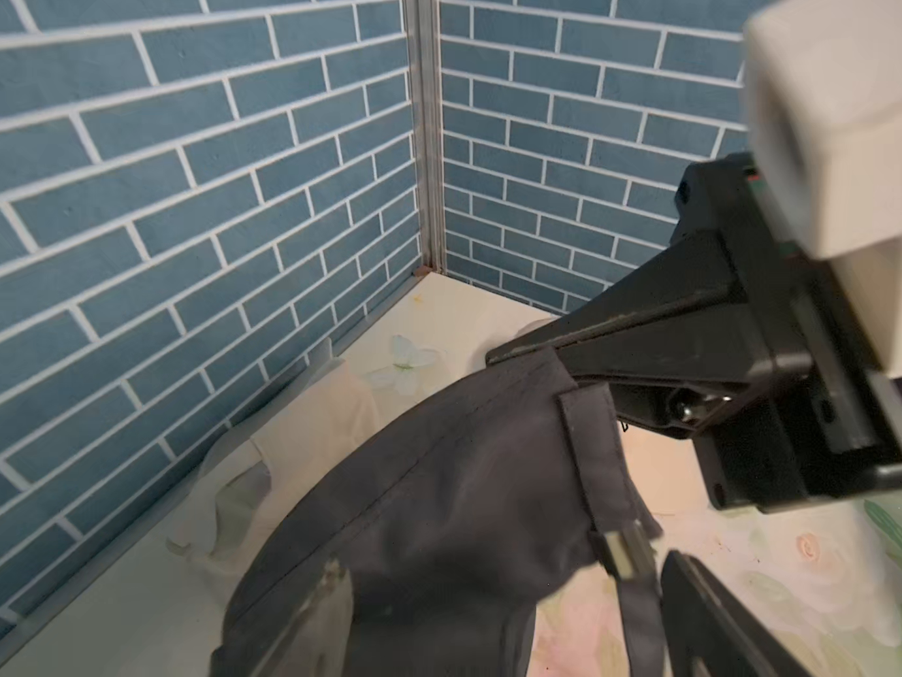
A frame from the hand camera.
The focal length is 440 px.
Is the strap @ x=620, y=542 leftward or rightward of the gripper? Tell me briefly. Hmm, right.
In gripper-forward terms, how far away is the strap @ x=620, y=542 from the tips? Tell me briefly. Roughly 1.3 cm ahead of the tips.
